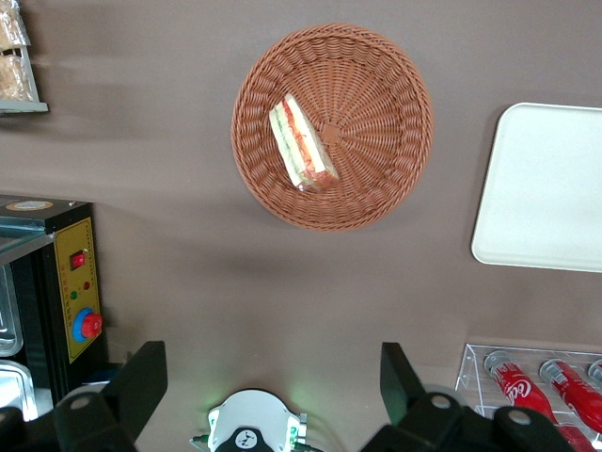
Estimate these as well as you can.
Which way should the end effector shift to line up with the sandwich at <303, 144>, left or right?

right

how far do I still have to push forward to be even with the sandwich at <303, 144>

approx. 35.3 centimetres

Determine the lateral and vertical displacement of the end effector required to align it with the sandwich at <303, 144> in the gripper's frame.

right 1.4 centimetres and up 11.2 centimetres

